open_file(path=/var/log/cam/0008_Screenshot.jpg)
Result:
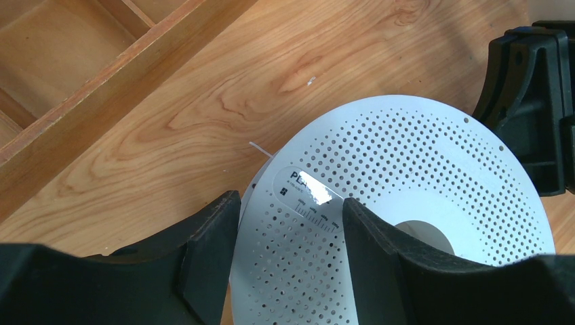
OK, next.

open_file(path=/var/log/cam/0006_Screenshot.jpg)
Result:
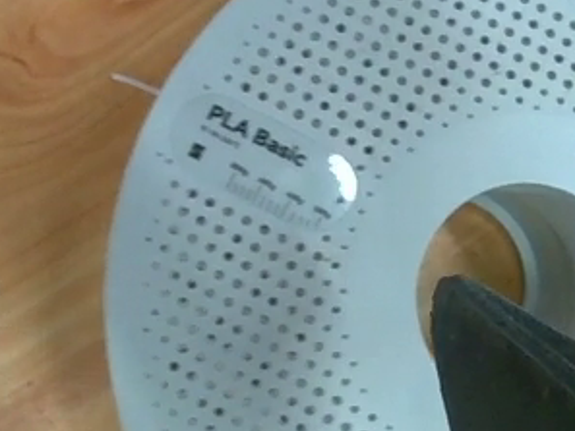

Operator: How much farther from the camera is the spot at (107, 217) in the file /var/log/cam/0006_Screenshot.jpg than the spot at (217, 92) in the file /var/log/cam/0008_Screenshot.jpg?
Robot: 4.0 cm
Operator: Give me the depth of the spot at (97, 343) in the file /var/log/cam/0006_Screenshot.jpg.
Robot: 25.1 cm
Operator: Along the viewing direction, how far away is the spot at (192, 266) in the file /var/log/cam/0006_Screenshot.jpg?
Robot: 19.0 cm
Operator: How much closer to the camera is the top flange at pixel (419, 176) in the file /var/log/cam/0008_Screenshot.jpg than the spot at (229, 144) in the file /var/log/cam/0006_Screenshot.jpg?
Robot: 2.5 cm
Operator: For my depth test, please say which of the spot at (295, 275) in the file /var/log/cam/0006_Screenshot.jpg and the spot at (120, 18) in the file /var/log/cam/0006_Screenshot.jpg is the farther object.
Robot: the spot at (120, 18) in the file /var/log/cam/0006_Screenshot.jpg
